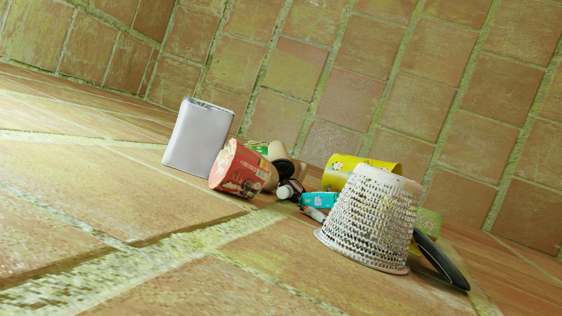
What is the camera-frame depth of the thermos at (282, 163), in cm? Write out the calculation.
Edge pixels: (271, 141), (288, 178)
Actual size across the view ≈ 13.3 cm
Size in pixels = √((288 - 271)² + (178 - 141)²) = 41 px
Focal length ≈ 400 px
Distance from the camera = focal length × actual size / size in pixels = 400 × 13.3 / 41 = 129.8 cm
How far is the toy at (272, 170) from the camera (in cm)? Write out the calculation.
Edge pixels: (252, 148), (271, 192)
Actual size across the view ≈ 14.7 cm
Size in pixels = √((271 - 252)² + (192 - 148)²) = 48 px
Distance from the camera = focal length × actual size / size in pixels = 400 × 14.7 / 48 = 122.5 cm
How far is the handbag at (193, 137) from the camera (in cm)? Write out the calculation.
Edge pixels: (209, 103), (185, 172)
Actual size across the view ≈ 20.1 cm
Size in pixels = √((209 - 185)² + (172 - 103)²) = 73 px
Distance from the camera = focal length × actual size / size in pixels = 400 × 20.1 / 73 = 110.1 cm
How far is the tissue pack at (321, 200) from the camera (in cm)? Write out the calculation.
Edge pixels: (299, 199), (336, 200)
Actual size across the view ≈ 11.1 cm
Size in pixels = √((336 - 299)² + (200 - 199)²) = 37 px
Distance from the camera = focal length × actual size / size in pixels = 400 × 11.1 / 37 = 120.0 cm
